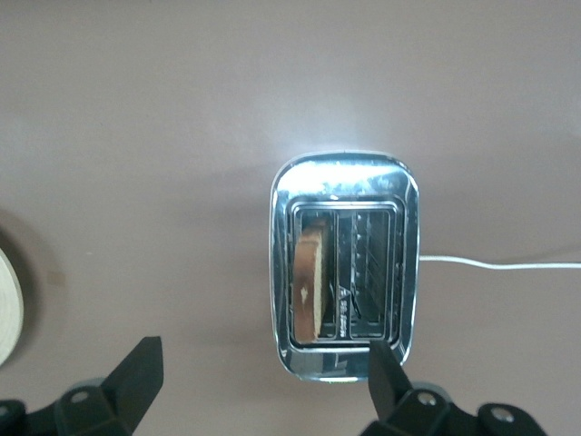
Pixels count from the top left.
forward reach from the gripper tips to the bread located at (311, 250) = 6.3 in
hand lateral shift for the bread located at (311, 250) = right 1.2 in
